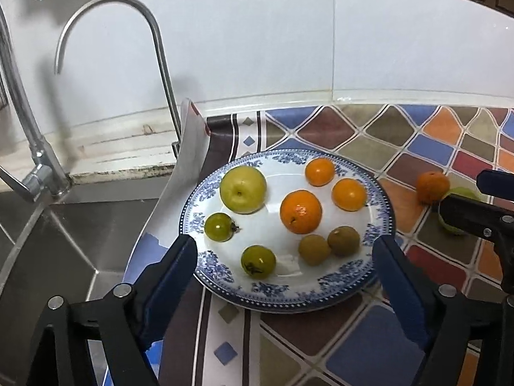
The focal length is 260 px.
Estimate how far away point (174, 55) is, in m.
0.335
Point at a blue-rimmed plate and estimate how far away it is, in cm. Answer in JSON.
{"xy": [298, 287], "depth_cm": 19.5}
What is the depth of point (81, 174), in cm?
35.9
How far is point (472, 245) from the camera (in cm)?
21.6
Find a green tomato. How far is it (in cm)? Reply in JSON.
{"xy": [258, 260], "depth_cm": 20.1}
